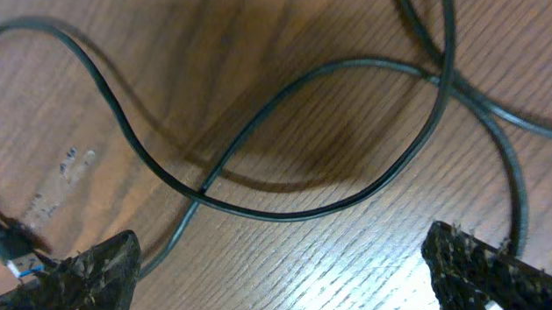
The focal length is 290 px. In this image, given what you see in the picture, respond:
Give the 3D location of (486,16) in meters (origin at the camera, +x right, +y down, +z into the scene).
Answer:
(0.103, -0.068, 0.138)

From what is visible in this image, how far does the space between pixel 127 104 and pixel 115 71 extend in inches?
0.84

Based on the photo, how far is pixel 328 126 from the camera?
0.151 metres

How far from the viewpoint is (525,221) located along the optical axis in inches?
5.44

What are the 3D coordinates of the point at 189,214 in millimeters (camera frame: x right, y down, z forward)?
(-49, 34, 162)

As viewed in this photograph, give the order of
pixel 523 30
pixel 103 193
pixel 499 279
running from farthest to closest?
1. pixel 103 193
2. pixel 523 30
3. pixel 499 279

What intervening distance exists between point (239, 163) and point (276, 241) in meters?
0.048

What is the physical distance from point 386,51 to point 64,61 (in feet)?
0.616

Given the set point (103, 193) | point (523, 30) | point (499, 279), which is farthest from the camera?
point (103, 193)

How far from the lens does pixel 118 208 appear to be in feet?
0.562

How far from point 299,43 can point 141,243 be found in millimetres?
147

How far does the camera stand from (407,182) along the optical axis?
14.7 cm

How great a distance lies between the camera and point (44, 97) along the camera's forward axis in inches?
6.88

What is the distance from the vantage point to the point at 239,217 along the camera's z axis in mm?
161

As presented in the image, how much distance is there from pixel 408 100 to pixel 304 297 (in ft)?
0.391

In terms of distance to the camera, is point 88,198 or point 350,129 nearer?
point 350,129

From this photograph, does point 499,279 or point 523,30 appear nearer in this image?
point 499,279

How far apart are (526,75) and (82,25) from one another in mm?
243

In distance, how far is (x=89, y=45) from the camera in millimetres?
169

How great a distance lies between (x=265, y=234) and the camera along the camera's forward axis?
0.521 ft

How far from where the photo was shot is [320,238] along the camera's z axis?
154 mm

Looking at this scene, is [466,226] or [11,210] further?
[11,210]

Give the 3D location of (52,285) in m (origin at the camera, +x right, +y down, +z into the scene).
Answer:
(-0.050, 0.029, 0.063)
